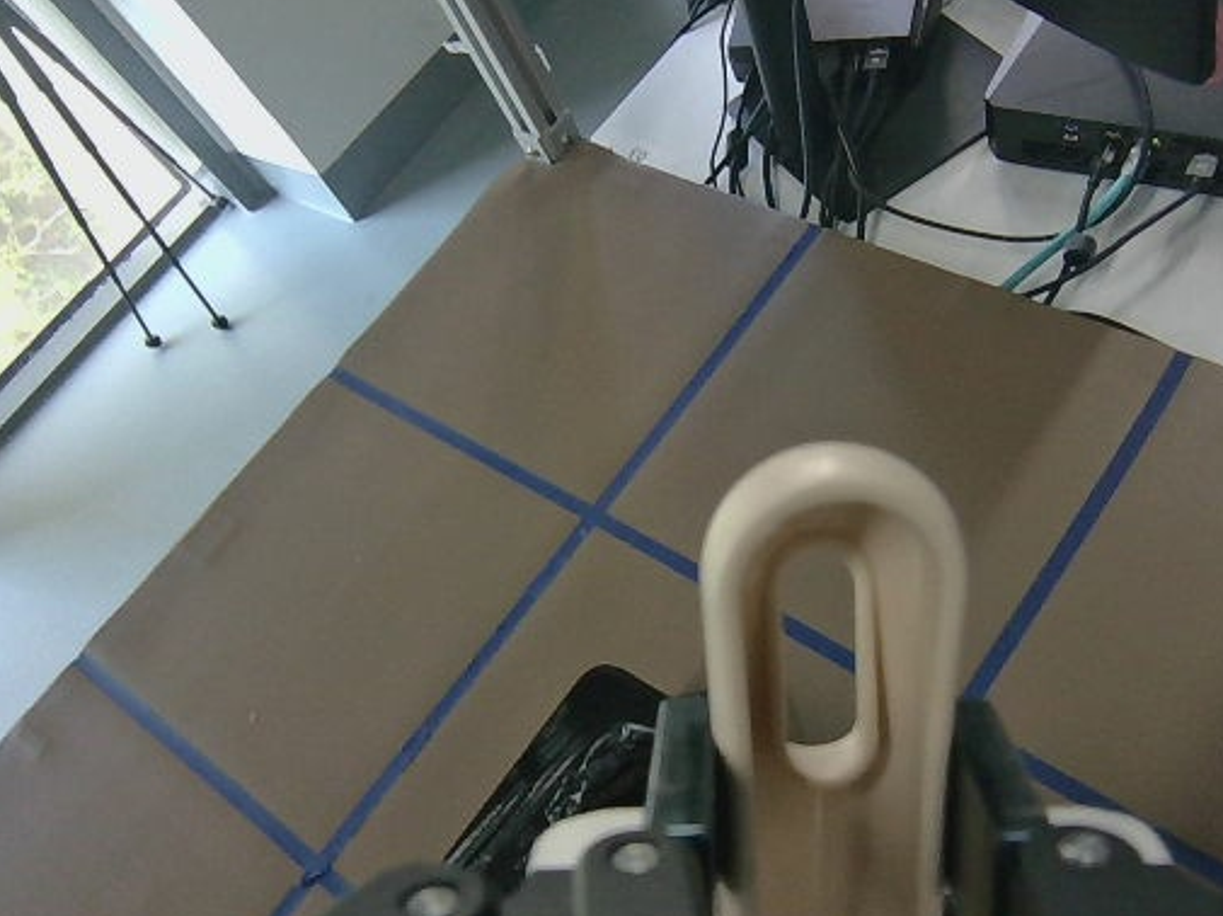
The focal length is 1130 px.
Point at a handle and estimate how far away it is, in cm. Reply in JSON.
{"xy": [831, 883], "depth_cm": 15.8}
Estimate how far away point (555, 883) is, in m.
0.11
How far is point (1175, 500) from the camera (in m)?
0.56
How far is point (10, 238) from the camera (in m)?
1.83
